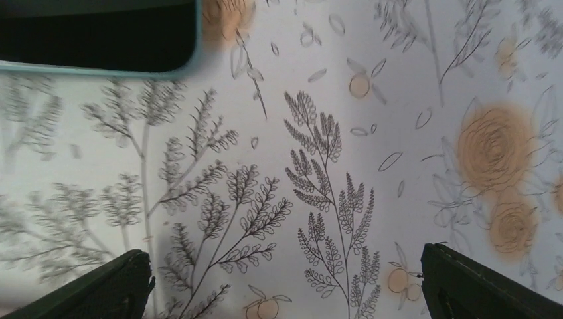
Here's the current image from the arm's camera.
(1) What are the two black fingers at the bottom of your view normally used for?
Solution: Gripping and picking things up
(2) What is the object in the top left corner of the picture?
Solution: A dark object with a teal rim
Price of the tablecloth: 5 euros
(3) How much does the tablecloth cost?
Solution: The tablecloth costs 5 euros.
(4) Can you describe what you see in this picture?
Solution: I see a dark, teal-rimmed object on a pale surface printed with leafy sprigs and orange flowers, with my two black gripper fingers at the bottom.
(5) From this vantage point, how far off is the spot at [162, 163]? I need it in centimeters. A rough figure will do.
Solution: 10
